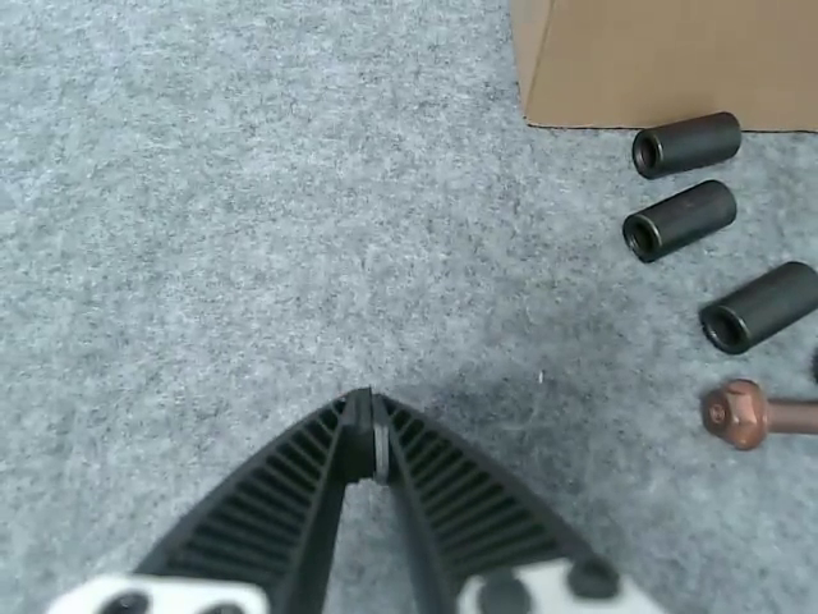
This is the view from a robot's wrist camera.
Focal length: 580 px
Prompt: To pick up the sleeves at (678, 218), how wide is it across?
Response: About 1.7 cm.

